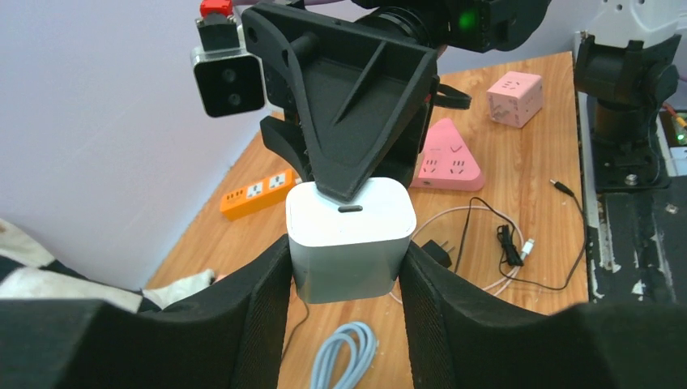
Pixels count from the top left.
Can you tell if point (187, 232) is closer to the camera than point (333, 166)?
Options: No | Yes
No
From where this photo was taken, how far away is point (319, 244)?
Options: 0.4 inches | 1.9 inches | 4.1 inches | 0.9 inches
4.1 inches
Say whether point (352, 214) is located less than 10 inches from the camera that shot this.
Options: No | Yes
Yes
